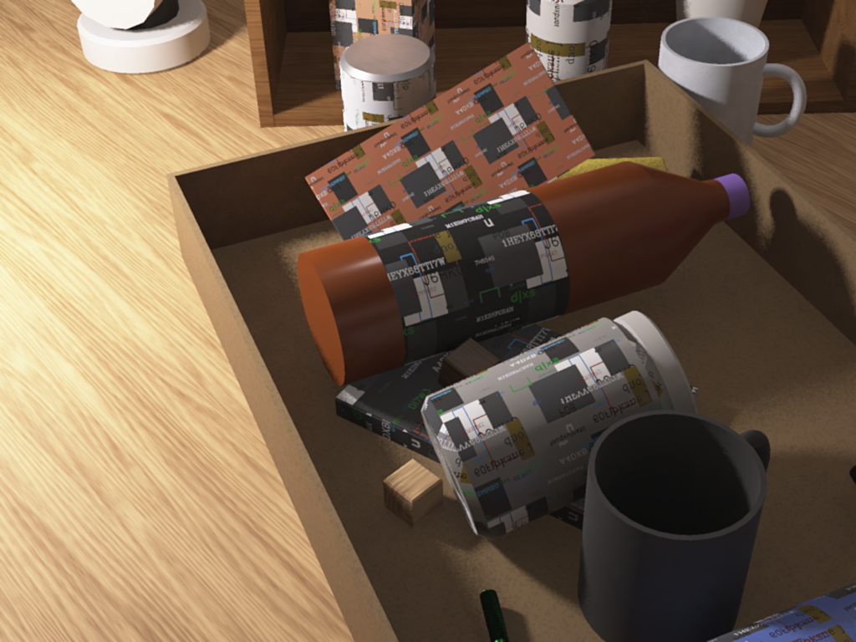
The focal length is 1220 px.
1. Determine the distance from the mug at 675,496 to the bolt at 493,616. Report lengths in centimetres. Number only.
12.3
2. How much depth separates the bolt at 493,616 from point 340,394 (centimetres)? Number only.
13.0
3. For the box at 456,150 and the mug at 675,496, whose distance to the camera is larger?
box
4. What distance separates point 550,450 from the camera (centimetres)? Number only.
65.4
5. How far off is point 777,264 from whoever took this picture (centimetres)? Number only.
89.2
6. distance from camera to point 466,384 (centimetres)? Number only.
68.2
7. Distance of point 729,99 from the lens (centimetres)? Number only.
96.2
